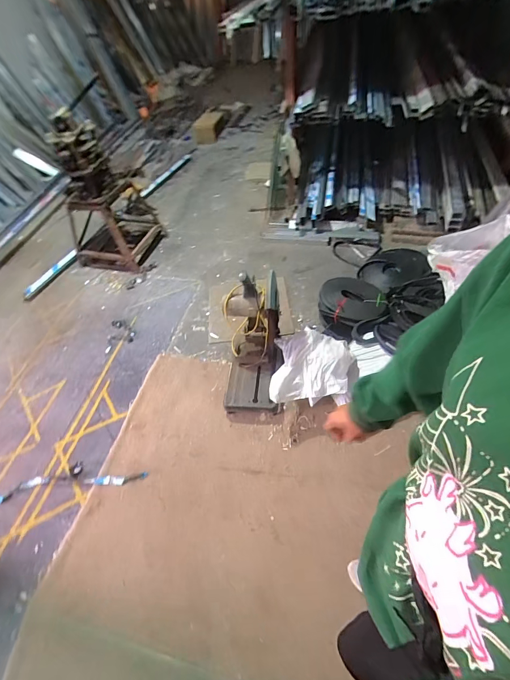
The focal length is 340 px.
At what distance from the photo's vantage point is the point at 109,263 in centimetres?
253.4

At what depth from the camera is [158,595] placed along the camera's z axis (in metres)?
1.185

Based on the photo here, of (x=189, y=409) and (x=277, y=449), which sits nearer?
(x=277, y=449)

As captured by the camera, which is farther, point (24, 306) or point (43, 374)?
point (24, 306)

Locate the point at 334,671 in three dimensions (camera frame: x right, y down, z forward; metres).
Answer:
(0.249, 1.046, 1.069)

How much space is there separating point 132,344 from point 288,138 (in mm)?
1649

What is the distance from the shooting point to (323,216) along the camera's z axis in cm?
243.8

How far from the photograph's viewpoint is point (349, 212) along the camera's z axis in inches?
96.52

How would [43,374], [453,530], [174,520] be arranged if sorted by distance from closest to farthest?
[453,530] < [174,520] < [43,374]

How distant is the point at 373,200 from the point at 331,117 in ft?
2.179

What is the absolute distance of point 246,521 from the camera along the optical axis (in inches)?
53.28

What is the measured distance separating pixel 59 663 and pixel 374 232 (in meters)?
2.677

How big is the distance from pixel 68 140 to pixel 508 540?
255.8cm

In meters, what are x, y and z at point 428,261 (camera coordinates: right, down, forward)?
(1.043, -0.473, 2.041)

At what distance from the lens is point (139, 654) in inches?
42.18

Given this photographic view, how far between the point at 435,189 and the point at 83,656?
112.07 inches

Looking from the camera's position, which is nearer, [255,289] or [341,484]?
[341,484]

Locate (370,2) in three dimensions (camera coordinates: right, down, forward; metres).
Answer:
(0.492, -1.432, 1.438)

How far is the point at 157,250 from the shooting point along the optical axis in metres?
2.677

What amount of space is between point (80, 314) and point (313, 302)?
4.796ft

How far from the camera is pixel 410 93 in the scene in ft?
6.287

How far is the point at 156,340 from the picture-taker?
81.48 inches

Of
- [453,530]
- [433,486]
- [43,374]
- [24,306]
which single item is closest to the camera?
[453,530]
